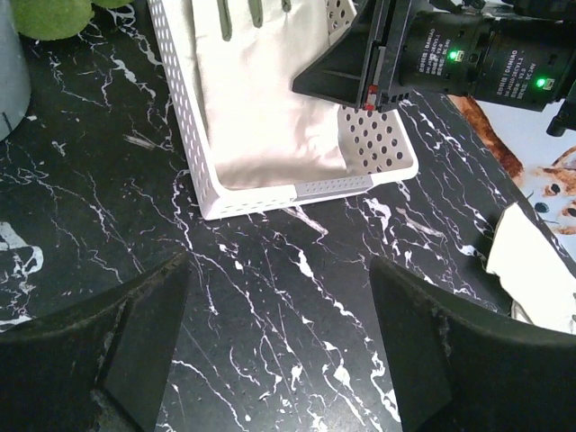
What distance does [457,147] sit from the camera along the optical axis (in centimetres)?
51.5

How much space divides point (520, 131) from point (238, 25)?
48.7 centimetres

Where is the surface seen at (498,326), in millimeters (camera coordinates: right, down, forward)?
(47, 23, 75)

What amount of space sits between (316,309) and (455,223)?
0.241 metres

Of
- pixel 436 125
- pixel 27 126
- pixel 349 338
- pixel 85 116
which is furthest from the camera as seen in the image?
pixel 436 125

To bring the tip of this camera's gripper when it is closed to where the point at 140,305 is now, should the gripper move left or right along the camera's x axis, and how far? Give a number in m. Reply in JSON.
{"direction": "left", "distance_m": 0.039}

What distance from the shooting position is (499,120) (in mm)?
584

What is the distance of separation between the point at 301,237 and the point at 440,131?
29.6cm

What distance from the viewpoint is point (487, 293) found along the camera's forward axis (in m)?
0.444

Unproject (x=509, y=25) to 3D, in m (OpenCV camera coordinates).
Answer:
(0.151, -0.128, 0.230)

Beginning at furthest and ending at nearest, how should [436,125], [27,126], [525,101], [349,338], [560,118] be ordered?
[436,125]
[349,338]
[27,126]
[525,101]
[560,118]

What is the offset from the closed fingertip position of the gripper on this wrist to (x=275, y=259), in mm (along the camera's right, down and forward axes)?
(-4, 21, 196)

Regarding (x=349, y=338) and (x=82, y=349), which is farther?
(x=349, y=338)

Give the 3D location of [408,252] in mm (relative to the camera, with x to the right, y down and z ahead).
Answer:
(149, 39, 414)

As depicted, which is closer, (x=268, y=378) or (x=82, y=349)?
(x=82, y=349)

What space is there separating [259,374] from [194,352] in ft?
0.197

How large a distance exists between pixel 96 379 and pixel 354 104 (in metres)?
0.275

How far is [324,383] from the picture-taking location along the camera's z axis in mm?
325

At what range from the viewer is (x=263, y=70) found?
0.349 metres

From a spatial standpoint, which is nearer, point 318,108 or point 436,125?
point 318,108

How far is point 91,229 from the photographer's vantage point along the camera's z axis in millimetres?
289

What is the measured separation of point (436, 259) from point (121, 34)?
431mm

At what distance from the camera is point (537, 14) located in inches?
8.41

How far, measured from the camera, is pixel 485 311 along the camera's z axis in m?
0.088

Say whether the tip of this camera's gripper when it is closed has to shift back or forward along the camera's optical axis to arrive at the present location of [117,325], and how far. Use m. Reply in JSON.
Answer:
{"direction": "back", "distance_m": 0.064}

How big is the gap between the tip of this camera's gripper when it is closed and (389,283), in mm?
47

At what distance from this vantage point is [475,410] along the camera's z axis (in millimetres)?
70
